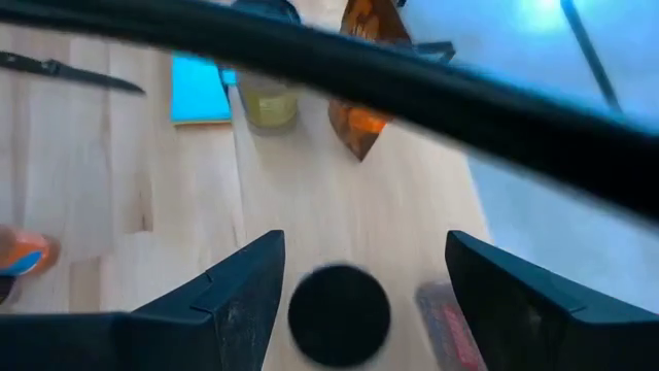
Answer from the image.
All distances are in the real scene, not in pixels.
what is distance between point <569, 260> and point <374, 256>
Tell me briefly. 141.3 centimeters
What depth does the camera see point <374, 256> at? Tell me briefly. Roughly 25.9 centimeters from the viewpoint.
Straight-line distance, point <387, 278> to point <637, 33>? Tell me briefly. approx 235.2 centimeters
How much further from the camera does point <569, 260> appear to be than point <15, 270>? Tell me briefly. Looks like 100.2 centimeters.
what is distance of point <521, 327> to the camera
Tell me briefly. The depth is 6.9 centimeters.
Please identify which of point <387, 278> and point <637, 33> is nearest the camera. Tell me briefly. The closer one is point <387, 278>.
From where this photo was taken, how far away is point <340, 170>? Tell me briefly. Maybe 27.5 centimeters.
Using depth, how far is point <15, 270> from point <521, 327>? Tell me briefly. I get 42.5 centimeters.
